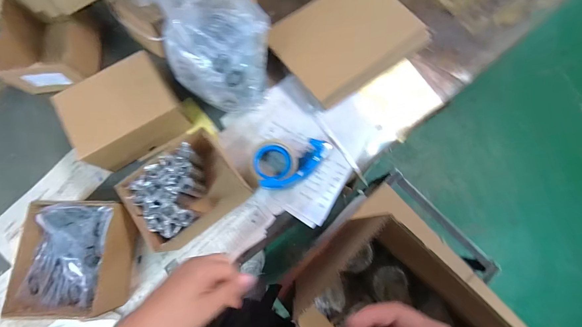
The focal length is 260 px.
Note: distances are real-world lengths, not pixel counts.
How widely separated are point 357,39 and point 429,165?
1.00 meters

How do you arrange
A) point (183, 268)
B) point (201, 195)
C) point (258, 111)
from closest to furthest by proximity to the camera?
1. point (183, 268)
2. point (201, 195)
3. point (258, 111)

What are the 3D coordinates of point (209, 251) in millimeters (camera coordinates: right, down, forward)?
(-158, 171, 509)

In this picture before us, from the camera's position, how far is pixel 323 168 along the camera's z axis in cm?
54.8

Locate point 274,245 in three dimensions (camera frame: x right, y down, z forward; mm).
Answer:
(-73, 376, 1197)

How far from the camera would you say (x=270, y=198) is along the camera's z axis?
535 millimetres

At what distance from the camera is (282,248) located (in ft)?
3.90

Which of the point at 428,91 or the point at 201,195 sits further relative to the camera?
the point at 428,91

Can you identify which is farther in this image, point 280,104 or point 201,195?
point 280,104

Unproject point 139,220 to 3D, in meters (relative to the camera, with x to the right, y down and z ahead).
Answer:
(-0.255, 0.096, 0.442)

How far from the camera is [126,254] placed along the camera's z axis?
476 millimetres

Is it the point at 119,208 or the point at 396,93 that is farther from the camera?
the point at 396,93

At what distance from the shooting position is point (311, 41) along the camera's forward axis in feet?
2.17

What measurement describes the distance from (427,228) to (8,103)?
41.95 inches

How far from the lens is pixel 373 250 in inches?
25.14

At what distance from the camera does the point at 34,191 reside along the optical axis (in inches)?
21.35

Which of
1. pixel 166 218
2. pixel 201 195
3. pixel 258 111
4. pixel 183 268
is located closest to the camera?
pixel 183 268

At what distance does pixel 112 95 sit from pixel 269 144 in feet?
1.00

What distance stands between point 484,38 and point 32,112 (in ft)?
3.53

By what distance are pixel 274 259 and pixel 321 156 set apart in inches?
33.03

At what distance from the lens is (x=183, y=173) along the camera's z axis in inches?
18.46

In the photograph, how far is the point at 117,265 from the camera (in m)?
0.45

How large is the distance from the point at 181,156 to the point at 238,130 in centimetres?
14.1
